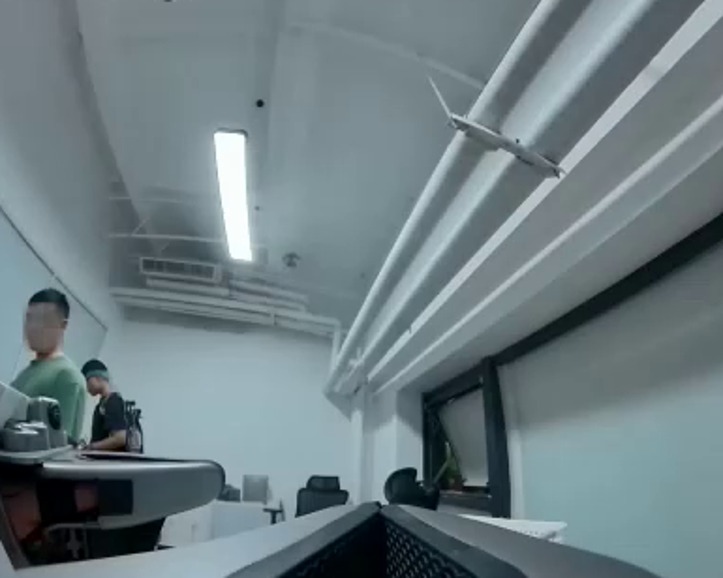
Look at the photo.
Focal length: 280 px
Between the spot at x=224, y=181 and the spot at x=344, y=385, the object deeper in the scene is the spot at x=344, y=385.
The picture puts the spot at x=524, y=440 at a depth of 1.3 m.
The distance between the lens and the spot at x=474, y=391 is 1.8 m.
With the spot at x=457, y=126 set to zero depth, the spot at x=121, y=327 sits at 2.2 m.
